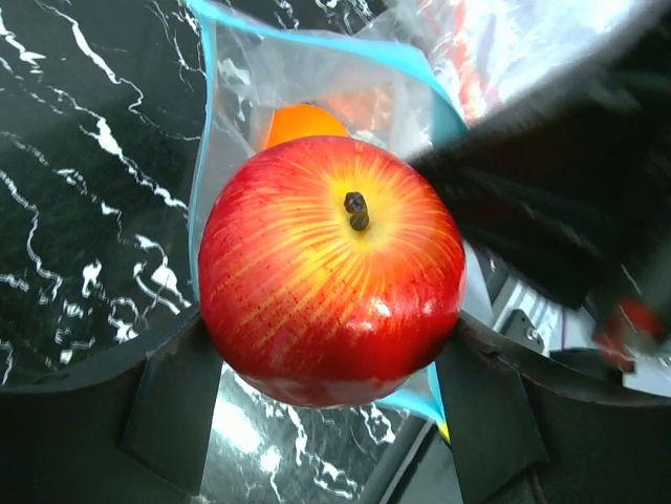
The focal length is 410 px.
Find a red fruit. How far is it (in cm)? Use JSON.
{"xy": [325, 312], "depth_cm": 9.7}
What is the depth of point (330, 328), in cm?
9.7
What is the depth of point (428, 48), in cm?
48.3
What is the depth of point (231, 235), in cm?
10.3
